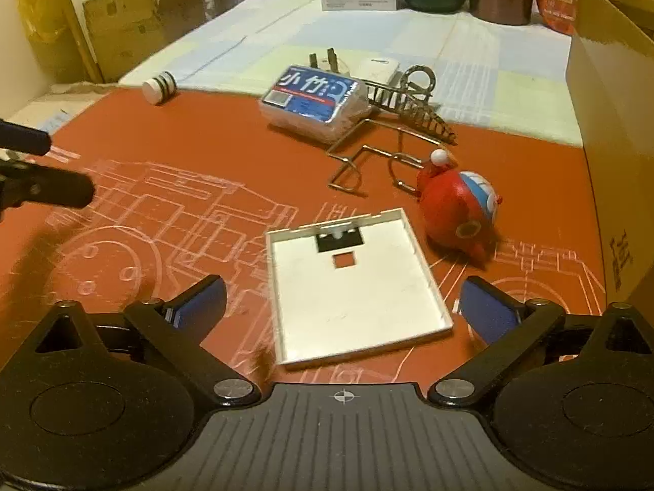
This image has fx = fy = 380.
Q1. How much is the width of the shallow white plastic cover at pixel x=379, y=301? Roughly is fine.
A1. 89 millimeters

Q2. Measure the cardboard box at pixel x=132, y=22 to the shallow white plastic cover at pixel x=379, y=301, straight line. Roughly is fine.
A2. 1275 millimeters

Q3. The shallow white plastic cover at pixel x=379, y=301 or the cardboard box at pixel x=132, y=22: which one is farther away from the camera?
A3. the cardboard box

